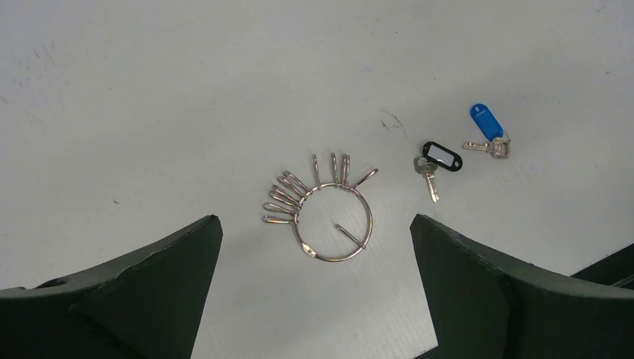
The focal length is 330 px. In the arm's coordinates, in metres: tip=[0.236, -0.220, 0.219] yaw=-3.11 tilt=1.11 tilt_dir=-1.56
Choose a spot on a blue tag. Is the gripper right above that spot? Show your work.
Blue tag: at (486, 121)
Where the gripper would land: (313, 243)
Gap right in the image ≈ 0.196 m
Gap up in the image ≈ 0.137 m
Image right, in the arm's axes = (cos(yaw), sin(yaw)) = (cos(-3.11), sin(-3.11)) = (-1.000, -0.032)
Image up, in the arm's axes = (-sin(yaw), cos(yaw)) = (0.032, -1.000)
Move = gap right × image right + gap up × image up = 0.196 × (-1.000, -0.032) + 0.137 × (0.032, -1.000) = (-0.192, -0.143) m
Target = tip + move = (0.236, -0.220) + (-0.192, -0.143) = (0.044, -0.363) m
Length of the move = √((-0.192)² + (-0.143)²) = 0.239 m
Lined up (within 0.02 m)? 0.239 ≥ 0.02, so no
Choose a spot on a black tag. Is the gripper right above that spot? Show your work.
Black tag: at (441, 156)
Where the gripper would land: (313, 243)
Gap right in the image ≈ 0.140 m
Gap up in the image ≈ 0.094 m
Image right, in the arm's axes = (cos(yaw), sin(yaw)) = (cos(-3.11), sin(-3.11)) = (-1.000, -0.032)
Image up, in the arm's axes = (-sin(yaw), cos(yaw)) = (0.032, -1.000)
Move = gap right × image right + gap up × image up = 0.140 × (-1.000, -0.032) + 0.094 × (0.032, -1.000) = (-0.137, -0.098) m
Target = tip + move = (0.236, -0.220) + (-0.137, -0.098) = (0.099, -0.318) m
Length of the move = √((-0.137)² + (-0.098)²) = 0.168 m
Lined up (within 0.02 m)? 0.168 ≥ 0.02, so no
